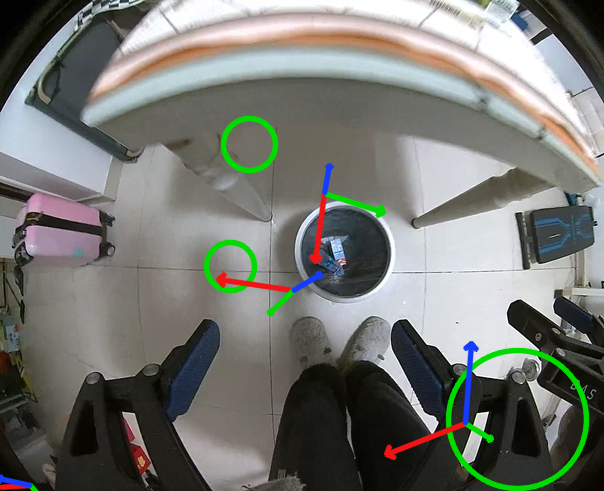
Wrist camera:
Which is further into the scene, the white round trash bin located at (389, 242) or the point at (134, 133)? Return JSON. {"answer": "white round trash bin located at (389, 242)"}
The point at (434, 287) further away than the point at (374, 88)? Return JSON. {"answer": true}
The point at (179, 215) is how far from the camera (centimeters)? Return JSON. {"answer_cm": 80.9}
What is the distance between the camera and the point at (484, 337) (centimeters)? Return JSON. {"answer_cm": 79.2}
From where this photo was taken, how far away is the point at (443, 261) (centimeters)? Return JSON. {"answer_cm": 80.8}
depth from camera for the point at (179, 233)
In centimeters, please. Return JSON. {"answer_cm": 80.5}
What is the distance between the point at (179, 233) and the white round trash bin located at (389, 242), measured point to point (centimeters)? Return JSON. {"answer_cm": 74.1}
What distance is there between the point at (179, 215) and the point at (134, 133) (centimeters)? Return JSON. {"answer_cm": 73.9}
